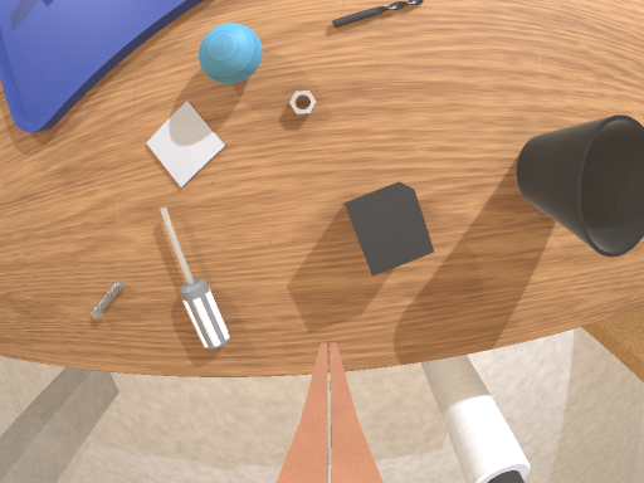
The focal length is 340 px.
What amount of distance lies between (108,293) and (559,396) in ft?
6.582

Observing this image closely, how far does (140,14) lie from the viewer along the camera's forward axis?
0.196 m

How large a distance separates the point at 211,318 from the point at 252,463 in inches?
66.19

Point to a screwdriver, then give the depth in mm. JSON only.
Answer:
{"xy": [198, 298], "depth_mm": 240}

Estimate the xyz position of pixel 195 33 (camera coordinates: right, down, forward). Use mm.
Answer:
(-95, -157, 206)

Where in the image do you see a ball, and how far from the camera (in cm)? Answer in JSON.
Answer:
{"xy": [230, 53], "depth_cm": 17.5}

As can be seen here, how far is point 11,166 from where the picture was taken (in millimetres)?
232

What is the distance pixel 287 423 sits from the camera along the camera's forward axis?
1375 millimetres

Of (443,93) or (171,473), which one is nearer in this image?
(443,93)

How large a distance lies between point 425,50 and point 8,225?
435 millimetres

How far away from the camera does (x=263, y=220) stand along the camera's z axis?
24.6 centimetres

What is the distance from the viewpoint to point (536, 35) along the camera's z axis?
0.653 feet

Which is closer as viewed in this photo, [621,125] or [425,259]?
[621,125]

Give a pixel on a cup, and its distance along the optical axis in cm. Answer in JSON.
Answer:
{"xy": [601, 181], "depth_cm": 19.5}

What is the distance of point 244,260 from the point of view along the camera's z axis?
255 mm

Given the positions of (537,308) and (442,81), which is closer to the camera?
(442,81)

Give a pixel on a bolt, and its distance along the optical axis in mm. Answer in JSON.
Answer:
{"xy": [106, 299], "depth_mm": 258}

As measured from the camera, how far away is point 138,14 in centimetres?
19.6

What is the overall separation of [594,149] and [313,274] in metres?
0.245

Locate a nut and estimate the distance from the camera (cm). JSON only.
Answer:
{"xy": [302, 94], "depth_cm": 21.4}

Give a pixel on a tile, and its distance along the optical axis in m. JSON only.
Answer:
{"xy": [185, 144], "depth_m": 0.227}

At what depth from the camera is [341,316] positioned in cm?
26.8

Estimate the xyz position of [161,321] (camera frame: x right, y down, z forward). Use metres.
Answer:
(-0.145, 0.072, 0.273)
